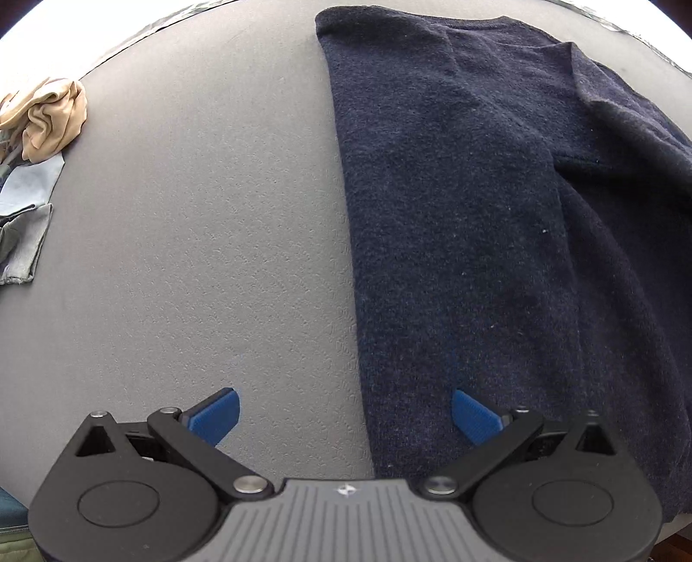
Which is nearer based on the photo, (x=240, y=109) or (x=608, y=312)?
(x=608, y=312)

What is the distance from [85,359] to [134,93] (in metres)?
0.336

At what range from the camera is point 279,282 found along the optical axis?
0.197 meters

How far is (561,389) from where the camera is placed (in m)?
0.151

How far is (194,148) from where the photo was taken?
0.759 feet

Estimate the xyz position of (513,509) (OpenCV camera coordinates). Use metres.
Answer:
(0.033, 0.038, 0.049)

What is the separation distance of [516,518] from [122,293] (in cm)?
27.1

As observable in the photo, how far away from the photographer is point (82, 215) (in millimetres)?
239

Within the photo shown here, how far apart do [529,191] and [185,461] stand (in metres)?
0.222

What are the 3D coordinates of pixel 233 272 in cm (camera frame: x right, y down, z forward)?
(-7.2, -2.8, 20.2)

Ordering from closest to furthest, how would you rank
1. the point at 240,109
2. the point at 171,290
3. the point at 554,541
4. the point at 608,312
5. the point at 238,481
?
the point at 554,541 → the point at 238,481 → the point at 608,312 → the point at 171,290 → the point at 240,109

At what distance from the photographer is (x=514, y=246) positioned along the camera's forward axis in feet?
0.559

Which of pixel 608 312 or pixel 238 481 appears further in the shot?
pixel 608 312

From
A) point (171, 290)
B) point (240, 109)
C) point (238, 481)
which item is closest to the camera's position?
point (238, 481)

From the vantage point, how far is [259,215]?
0.683 ft

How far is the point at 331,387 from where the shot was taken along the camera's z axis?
18.2cm

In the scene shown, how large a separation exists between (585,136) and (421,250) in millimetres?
190

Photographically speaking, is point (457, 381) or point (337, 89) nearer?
point (457, 381)

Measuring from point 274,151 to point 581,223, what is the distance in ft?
0.728

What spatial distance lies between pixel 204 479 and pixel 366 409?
11.8cm

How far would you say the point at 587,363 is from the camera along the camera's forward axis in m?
0.156

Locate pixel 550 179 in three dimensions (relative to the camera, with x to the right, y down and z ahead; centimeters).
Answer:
(13.6, -9.0, 16.8)

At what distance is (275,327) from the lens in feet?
0.629
